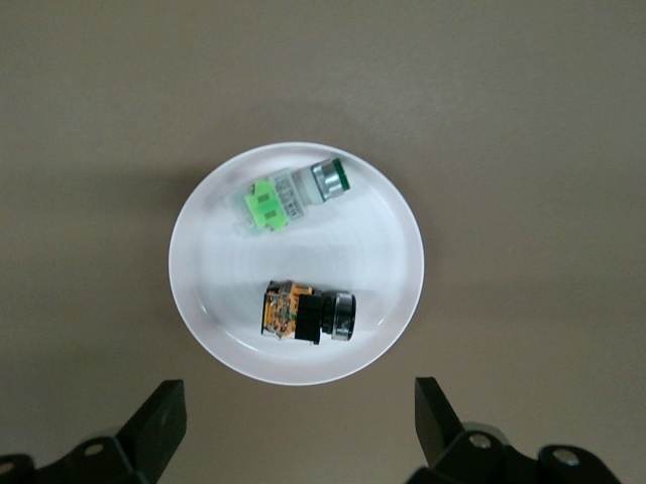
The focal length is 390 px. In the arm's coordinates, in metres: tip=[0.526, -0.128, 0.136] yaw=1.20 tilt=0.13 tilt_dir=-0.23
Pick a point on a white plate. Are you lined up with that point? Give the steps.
White plate: pixel (357, 242)
Spot straight below the gripper: (305, 277)
Gap right in the image ≈ 0.040 m
Gap up in the image ≈ 0.027 m
Image right, in the arm's axes = (cos(yaw), sin(yaw)) = (cos(1.20), sin(1.20)) = (0.362, 0.932)
Image up, in the arm's axes = (-sin(yaw), cos(yaw)) = (-0.932, 0.362)
Move = gap right × image right + gap up × image up = 0.040 × (0.362, 0.932) + 0.027 × (-0.932, 0.362) = (-0.011, 0.047) m
New position = tip + move = (0.526, -0.128) + (-0.011, 0.047) = (0.515, -0.081) m
Length of the move = √((-0.011)² + 0.047²) = 0.048 m
Lined up (within 0.02 m)? 0.048 ≥ 0.02, so no
